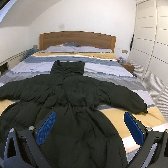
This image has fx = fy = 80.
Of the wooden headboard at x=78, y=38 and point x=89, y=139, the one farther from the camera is the wooden headboard at x=78, y=38.
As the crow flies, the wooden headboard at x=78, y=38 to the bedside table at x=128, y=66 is 1245 millimetres.
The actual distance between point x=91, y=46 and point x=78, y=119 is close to 1537 millimetres.
